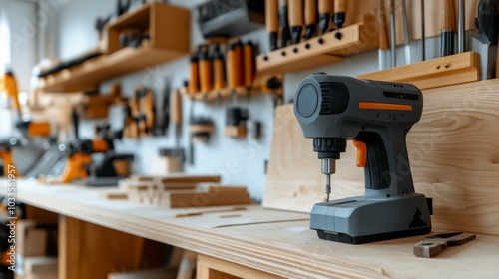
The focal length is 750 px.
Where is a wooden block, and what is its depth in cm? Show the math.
Pixel: (433, 72)
Endpoints: (359, 78), (479, 67)
Apparent size = √((479 - 359)² + (78 - 67)²) = 121 px
Real size ≈ 19.3 cm
Depth = focal length · real size / apparent size = 750 · 19.3 / 121 = 119.6 cm
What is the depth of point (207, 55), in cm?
181.2
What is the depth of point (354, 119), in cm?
105.7
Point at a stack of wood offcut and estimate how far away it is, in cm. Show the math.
Pixel: (181, 191)
Endpoints: (108, 193), (249, 194)
Apparent size = √((249 - 108)² + (194 - 193)²) = 141 px
Real size ≈ 28.8 cm
Depth = focal length · real size / apparent size = 750 · 28.8 / 141 = 153.2 cm
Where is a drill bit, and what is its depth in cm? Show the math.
Pixel: (328, 172)
Endpoints: (327, 201), (328, 158)
Apparent size = √((328 - 327)² + (201 - 158)²) = 43 px
Real size ≈ 6.2 cm
Depth = focal length · real size / apparent size = 750 · 6.2 / 43 = 108.1 cm
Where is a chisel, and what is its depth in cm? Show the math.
Pixel: (205, 70)
Endpoints: (204, 45), (207, 92)
Apparent size = √((207 - 204)² + (92 - 45)²) = 47 px
Real size ≈ 11.4 cm
Depth = focal length · real size / apparent size = 750 · 11.4 / 47 = 181.9 cm
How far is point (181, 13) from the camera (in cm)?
201.3
